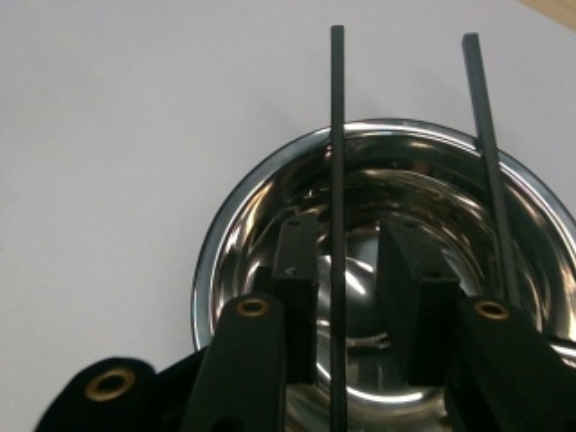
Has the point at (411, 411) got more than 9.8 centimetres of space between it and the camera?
yes

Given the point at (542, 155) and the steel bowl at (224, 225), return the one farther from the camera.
the point at (542, 155)

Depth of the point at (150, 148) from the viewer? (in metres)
0.230 metres

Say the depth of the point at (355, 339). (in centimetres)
16.1 centimetres

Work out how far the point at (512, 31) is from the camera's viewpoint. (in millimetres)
241 millimetres

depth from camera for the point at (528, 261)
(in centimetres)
14.2 centimetres

